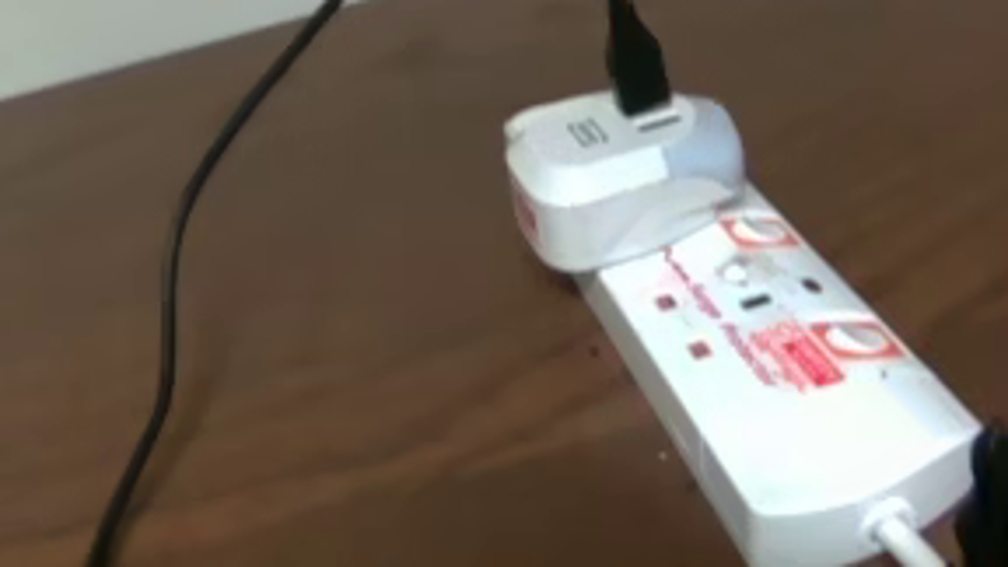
(1) 34 millimetres wide hole, the socket strip pass or not
Solution: No
